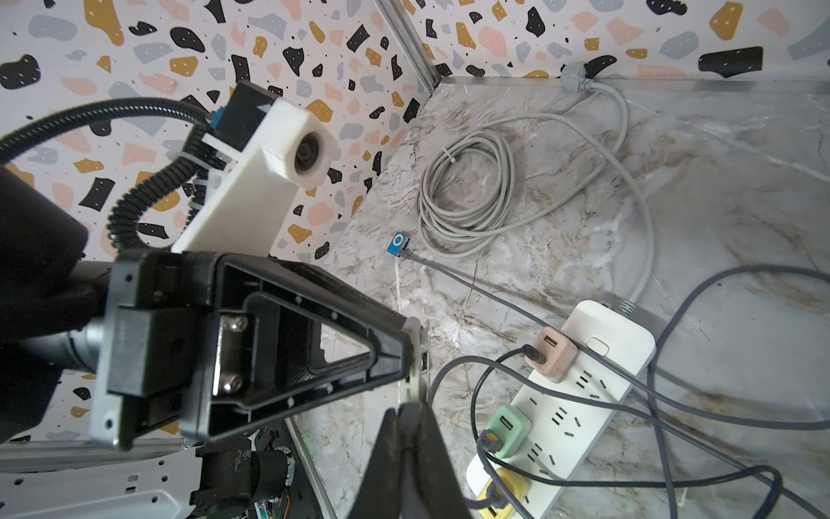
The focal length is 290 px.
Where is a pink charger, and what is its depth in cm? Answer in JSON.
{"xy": [557, 350], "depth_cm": 27.0}
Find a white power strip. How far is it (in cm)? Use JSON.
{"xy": [569, 424], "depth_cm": 28.2}
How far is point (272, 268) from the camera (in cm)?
11.6
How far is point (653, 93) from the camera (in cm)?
39.0
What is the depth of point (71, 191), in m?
0.44
